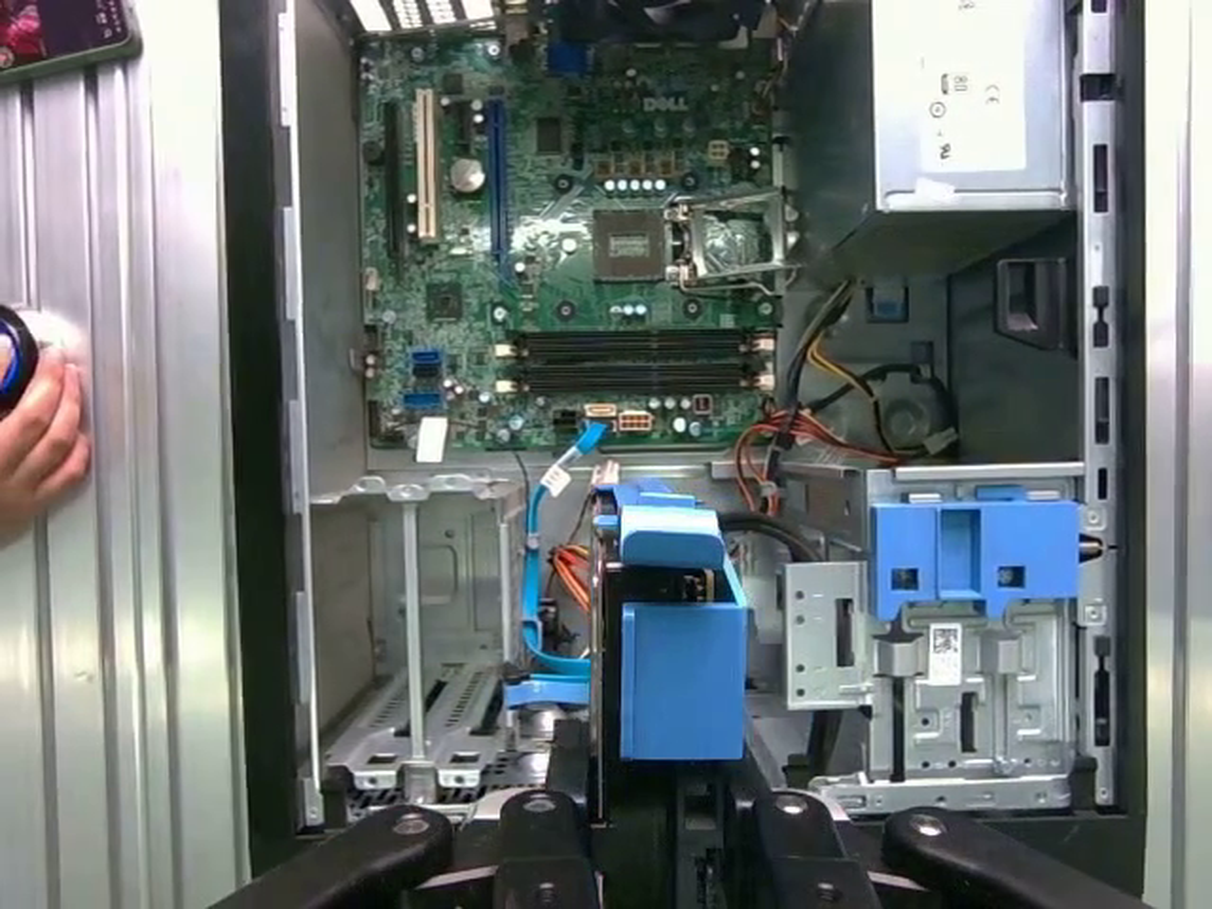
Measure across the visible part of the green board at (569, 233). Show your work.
Physical size ≈ 21.0 cm
Edge pixels: (568, 77), (572, 431)
Size in pixels = √((572 − 568)² + (431 − 77)²) = 354 px
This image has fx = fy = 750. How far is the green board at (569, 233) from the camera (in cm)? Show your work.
Distance from the camera = focal length × physical size ÷ size in pixels = 750 × 21.0 ÷ 354 = 44.5 cm
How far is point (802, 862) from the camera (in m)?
0.09
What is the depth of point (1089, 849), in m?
0.30
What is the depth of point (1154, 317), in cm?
29.1
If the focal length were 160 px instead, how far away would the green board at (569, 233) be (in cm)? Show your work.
Distance from the camera = focal length × physical size ÷ size in pixels = 160 × 21.0 ÷ 354 = 9.5 cm
